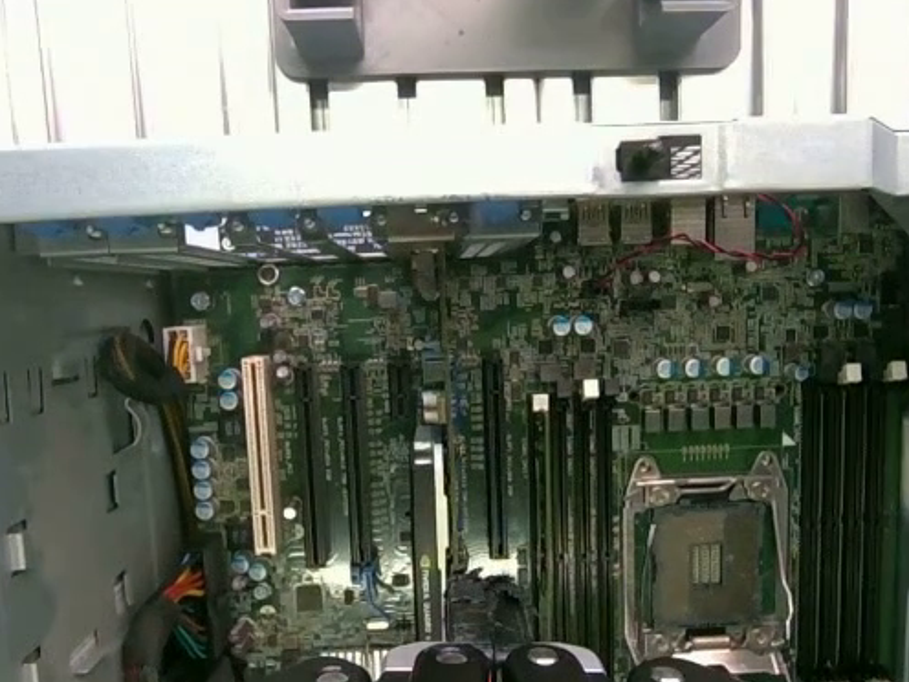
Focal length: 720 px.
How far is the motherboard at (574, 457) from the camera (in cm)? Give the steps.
Physical span ≈ 31.4 cm
Opposite edges: (193, 457), (893, 457)
Apparent span = 893 − 193 = 700 px
Depth = focal length × physical span ÷ apparent span = 720 × 31.4 ÷ 700 = 32.3 cm
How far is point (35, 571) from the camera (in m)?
0.211
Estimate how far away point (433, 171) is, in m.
0.163
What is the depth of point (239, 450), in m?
0.319
